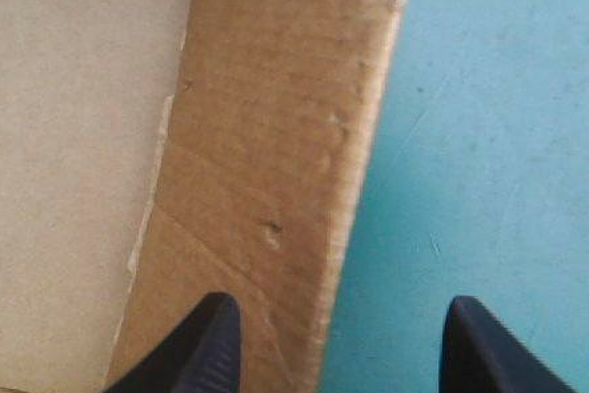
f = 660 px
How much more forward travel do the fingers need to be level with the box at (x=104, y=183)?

0.111 m.

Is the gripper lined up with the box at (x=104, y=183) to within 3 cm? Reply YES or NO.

NO.

